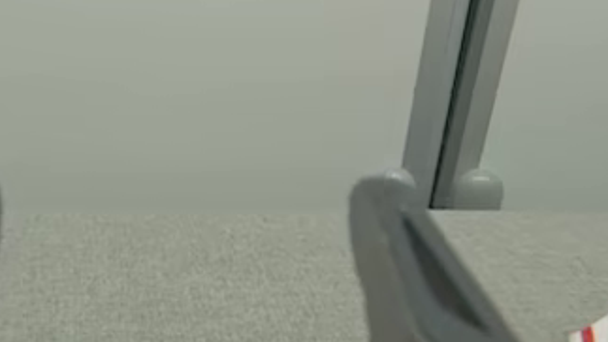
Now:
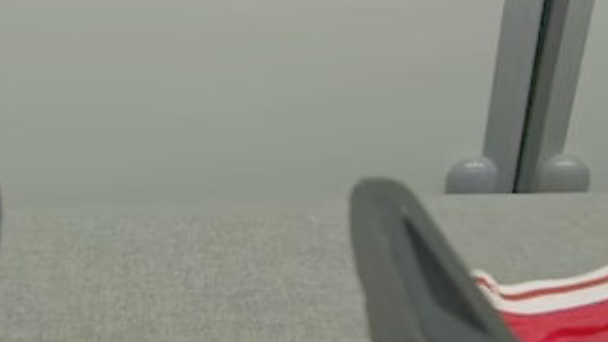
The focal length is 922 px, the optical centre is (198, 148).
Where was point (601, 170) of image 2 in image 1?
[514, 186]
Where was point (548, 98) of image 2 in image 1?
[468, 115]
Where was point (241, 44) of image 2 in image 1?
[169, 48]
